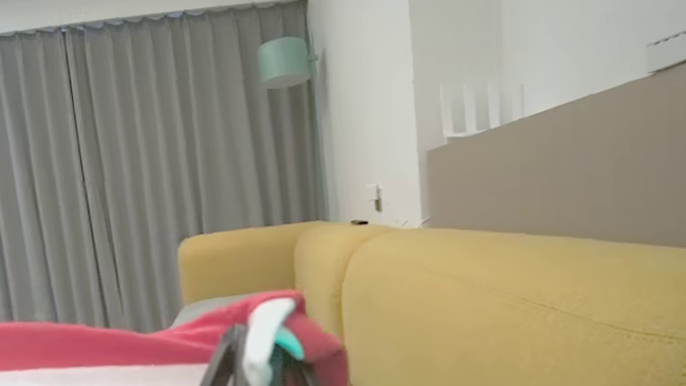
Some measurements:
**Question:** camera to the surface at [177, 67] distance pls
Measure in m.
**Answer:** 3.54

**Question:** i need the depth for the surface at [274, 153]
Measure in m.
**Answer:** 3.62

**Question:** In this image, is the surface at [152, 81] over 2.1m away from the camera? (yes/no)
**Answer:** Yes

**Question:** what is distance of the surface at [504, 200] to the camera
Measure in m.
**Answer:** 1.25

